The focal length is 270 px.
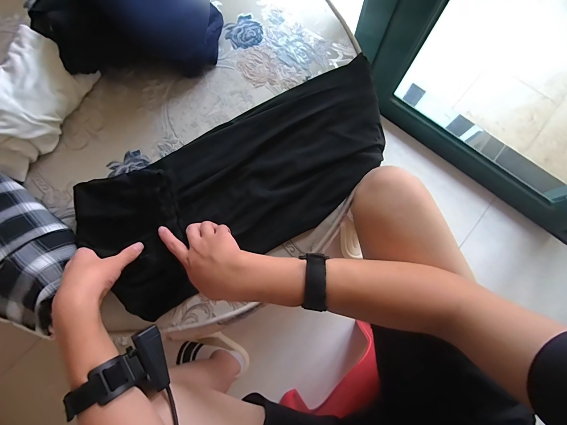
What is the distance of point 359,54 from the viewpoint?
22.30 inches

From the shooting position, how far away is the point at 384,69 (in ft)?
2.71

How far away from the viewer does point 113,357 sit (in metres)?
0.29

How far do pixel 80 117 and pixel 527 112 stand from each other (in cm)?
142.7

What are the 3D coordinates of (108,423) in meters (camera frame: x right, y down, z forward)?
(-0.166, 0.201, 0.260)

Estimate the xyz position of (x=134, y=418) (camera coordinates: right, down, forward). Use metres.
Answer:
(-0.151, 0.208, 0.277)

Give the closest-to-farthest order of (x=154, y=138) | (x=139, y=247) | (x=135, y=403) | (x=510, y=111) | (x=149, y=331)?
(x=135, y=403) → (x=149, y=331) → (x=139, y=247) → (x=154, y=138) → (x=510, y=111)

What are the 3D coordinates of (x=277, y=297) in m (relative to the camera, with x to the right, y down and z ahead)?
(-0.007, 0.092, 0.296)

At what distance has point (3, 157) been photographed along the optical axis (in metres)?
0.46

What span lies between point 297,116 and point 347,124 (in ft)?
0.31

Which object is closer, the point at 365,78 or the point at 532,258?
the point at 365,78

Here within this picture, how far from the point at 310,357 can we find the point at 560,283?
846 mm

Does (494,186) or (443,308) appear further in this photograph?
(494,186)

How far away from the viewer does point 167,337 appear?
46.2 cm

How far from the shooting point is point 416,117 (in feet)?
2.97

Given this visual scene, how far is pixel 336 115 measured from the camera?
0.50m

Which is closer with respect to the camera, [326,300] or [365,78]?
[326,300]

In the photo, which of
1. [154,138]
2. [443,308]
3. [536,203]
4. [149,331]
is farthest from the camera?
[536,203]

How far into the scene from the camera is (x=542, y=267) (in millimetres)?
891

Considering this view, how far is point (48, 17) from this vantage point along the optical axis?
479mm

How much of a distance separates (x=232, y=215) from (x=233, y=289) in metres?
0.18

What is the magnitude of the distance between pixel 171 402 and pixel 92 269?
7.16 inches

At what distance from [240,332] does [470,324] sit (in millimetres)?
672
